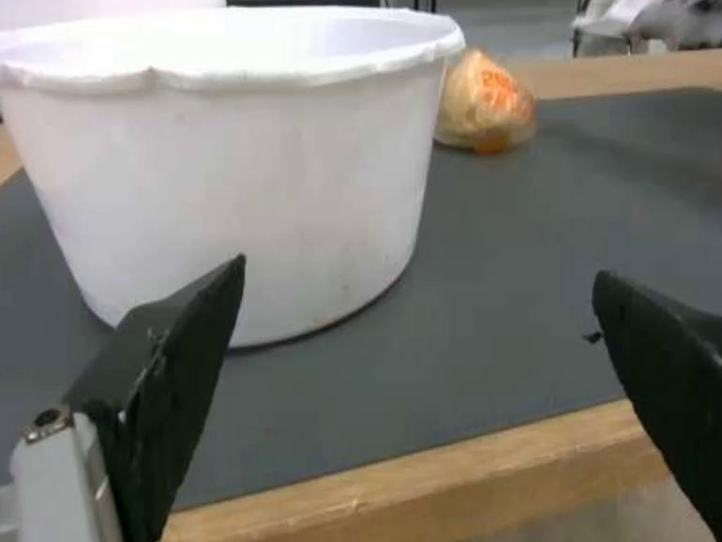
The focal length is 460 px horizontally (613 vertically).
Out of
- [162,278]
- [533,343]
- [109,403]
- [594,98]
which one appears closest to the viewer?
[109,403]

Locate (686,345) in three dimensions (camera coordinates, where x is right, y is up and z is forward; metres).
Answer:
(0.067, -0.011, 0.089)

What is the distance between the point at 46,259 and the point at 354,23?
0.708ft

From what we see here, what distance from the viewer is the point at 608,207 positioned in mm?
306

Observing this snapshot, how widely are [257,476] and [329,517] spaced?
0.027 metres

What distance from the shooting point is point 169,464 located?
0.091 metres

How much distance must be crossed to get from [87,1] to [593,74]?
73.3cm

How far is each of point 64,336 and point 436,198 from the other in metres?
0.229

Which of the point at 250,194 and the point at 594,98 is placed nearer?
the point at 250,194

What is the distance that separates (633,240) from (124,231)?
0.272m

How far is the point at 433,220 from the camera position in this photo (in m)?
0.299

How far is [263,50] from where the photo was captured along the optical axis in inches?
12.91

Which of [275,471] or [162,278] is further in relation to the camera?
[162,278]

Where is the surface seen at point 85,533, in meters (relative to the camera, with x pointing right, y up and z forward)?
(-0.038, -0.027, 0.063)

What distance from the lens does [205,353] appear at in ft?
0.351

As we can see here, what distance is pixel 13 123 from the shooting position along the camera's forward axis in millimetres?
174

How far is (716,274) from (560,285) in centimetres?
8.9

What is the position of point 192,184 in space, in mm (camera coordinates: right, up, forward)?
(-56, 22, 157)

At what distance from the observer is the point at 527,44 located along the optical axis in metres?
3.096

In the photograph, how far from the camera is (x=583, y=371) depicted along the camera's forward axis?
18.6cm

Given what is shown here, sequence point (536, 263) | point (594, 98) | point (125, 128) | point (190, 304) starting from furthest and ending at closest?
point (594, 98), point (536, 263), point (125, 128), point (190, 304)

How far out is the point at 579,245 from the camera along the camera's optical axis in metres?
0.266

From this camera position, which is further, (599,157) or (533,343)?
(599,157)
